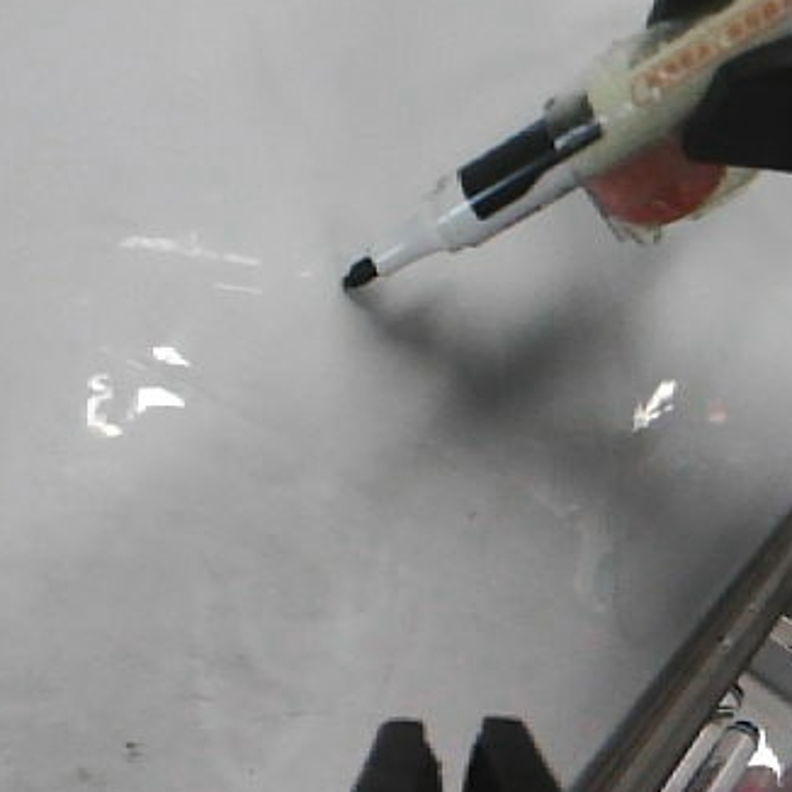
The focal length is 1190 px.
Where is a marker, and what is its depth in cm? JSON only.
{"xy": [647, 83], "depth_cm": 21.3}
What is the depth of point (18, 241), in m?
0.192
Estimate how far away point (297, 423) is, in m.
0.234
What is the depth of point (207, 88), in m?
0.225
